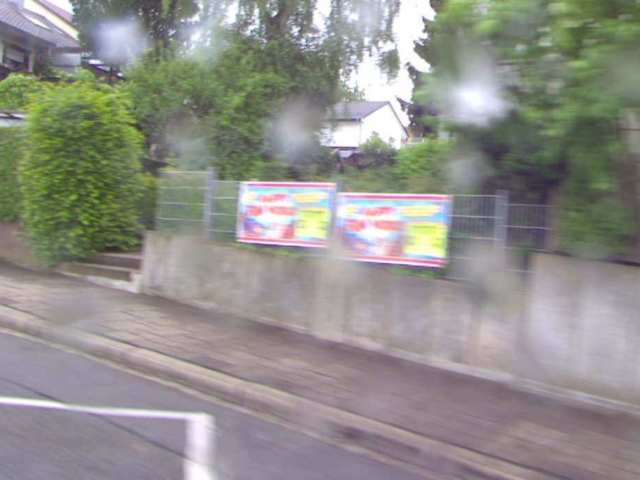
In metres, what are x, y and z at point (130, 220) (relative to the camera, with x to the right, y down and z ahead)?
(-2.96, -0.30, 11.37)

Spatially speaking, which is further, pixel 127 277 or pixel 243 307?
pixel 127 277

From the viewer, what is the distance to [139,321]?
25.8 ft

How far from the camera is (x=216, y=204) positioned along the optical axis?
9495 mm

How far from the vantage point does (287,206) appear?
812cm

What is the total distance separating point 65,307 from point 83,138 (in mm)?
3434

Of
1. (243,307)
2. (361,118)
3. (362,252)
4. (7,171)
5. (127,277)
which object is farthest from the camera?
(361,118)

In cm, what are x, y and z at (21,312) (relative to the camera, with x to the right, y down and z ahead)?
(-315, 74, 784)

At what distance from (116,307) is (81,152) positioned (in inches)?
125

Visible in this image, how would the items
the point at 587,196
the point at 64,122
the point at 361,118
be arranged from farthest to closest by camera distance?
the point at 361,118
the point at 64,122
the point at 587,196

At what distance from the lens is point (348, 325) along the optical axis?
737cm

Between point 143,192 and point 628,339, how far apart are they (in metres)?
8.55

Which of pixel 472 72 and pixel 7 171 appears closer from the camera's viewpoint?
pixel 472 72

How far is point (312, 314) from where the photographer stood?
25.2 ft

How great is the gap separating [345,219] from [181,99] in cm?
892

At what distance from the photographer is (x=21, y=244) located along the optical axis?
1145 centimetres

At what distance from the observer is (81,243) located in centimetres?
1084

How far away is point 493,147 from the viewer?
6381 millimetres

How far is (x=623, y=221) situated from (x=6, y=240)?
9.98 m

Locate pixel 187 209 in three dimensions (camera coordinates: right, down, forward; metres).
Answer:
(-1.69, -0.38, 9.23)

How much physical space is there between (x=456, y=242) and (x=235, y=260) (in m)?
2.88

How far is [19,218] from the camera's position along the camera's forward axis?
37.7 ft

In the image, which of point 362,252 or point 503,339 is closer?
point 503,339
